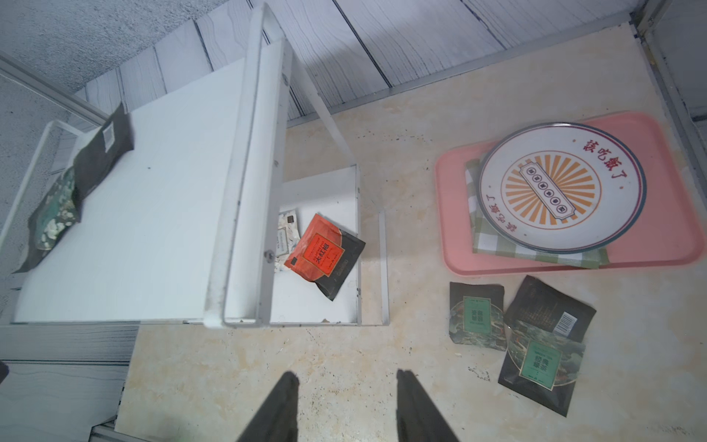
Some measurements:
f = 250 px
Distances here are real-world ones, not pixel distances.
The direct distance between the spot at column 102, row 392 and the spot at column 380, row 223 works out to 78.1 centimeters.
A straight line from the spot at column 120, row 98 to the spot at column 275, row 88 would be 71.5 centimeters long.
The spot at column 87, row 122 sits 62.8 centimeters from the camera.
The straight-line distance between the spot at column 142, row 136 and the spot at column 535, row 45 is 63.2 centimeters.
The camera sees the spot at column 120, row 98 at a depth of 61.8 centimeters.
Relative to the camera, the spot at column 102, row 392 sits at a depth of 60.9 centimeters.
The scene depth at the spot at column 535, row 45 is 45.7 centimeters.
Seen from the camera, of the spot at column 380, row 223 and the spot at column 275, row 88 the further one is the spot at column 380, row 223.
